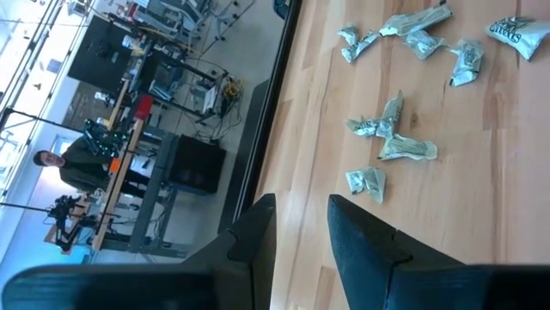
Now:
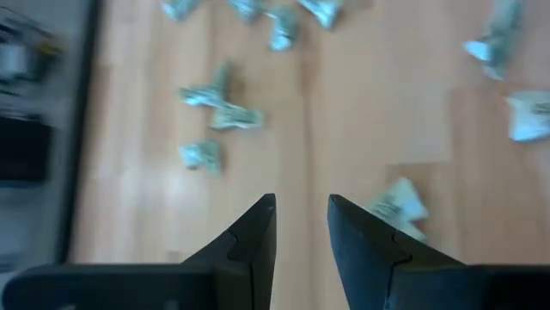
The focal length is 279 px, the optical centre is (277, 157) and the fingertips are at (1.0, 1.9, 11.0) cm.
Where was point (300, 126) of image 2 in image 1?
[483, 161]
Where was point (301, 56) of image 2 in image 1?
[488, 89]
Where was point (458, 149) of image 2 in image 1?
out of view
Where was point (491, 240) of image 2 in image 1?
out of view
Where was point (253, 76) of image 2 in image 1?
[429, 109]
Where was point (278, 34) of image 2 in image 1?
[462, 68]
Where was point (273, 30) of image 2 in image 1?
[455, 65]
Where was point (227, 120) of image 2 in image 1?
[396, 151]
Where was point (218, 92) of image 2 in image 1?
[388, 124]
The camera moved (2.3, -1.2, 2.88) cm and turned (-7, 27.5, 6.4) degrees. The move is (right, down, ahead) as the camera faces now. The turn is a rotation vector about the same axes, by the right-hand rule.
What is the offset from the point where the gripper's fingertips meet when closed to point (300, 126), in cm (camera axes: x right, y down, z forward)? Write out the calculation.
Same point in image 1: (483, 161)
Lens distortion: small, but the parallax is too slight for a reliable depth
Depth ~ 23.8 cm
Right of the camera = (x - centre x) * depth / focal length = (300 - 277) * 23.8 / 279 = 2.0 cm
Down from the camera = (y - centre y) * depth / focal length = (126 - 157) * 23.8 / 279 = -2.6 cm
Offset = (right, down, depth) - fingertips = (2.0, -2.6, 23.8) - (1.0, 1.9, 11.0) = (1.0, -4.5, 12.8) cm
Between the fingers? no
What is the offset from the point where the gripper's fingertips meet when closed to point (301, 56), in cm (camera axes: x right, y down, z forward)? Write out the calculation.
Same point in image 1: (488, 89)
Lens distortion: small, but the parallax is too slight for a reliable depth
Depth ~ 24.7 cm
Right of the camera = (x - centre x) * depth / focal length = (301 - 277) * 24.7 / 279 = 2.1 cm
Down from the camera = (y - centre y) * depth / focal length = (56 - 157) * 24.7 / 279 = -8.9 cm
Offset = (right, down, depth) - fingertips = (2.1, -8.9, 24.7) - (1.0, 1.9, 11.0) = (1.1, -10.8, 13.7) cm
Between the fingers? no
